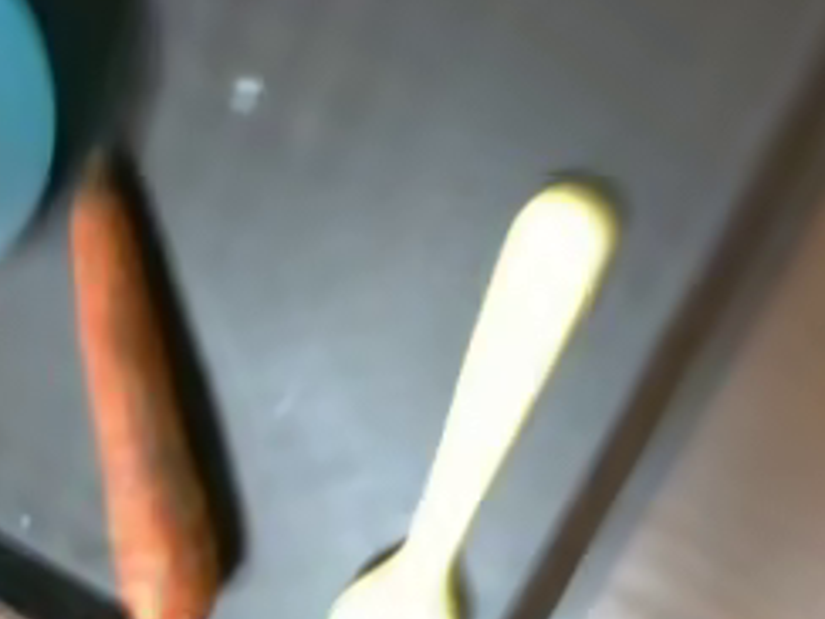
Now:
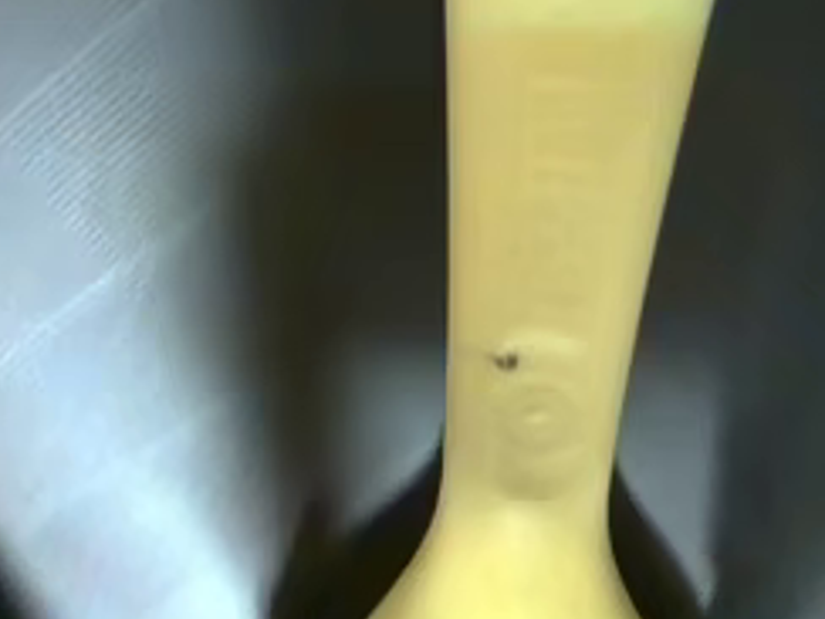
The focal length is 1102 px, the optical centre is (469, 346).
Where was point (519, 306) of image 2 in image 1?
[420, 497]
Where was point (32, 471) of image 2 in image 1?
[274, 497]
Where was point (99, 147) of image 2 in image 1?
[332, 420]
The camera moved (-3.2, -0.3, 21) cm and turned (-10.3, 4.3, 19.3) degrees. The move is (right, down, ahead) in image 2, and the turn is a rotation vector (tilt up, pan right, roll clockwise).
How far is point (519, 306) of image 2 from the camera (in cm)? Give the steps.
In image 1: (420, 497)
Lens distortion: small
Without the rotation = (420, 497) rotated by (10.3, -4.3, -19.3) degrees = (358, 323)
Shift in x = 358 - 519 = -161 px
Pixels from centre = 358 - 469 = -111 px
Depth = (focal length * move right - pixels from centre * move ahead) / shift = (1102 * (-3.2) - (-111) * 21) / (-161) = (-3526.4 - (-2331)) / (-161) = -1195.4 / (-161) = 7.4 cm
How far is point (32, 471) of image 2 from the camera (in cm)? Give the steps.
In image 1: (274, 497)
Lens distortion: small
Without the rotation = (274, 497) rotated by (10.3, -4.3, -19.3) degrees = (220, 372)
Shift in x = 220 - 32 = 188 px
Pixels from centre = 220 - 469 = -249 px
Depth = (focal length * move right - pixels from centre * move ahead) / shift = (1102 * (-3.2) - (-249) * 21) / 188 = (-3526.4 - (-5229)) / 188 = 1702.6 / 188 = 9.1 cm
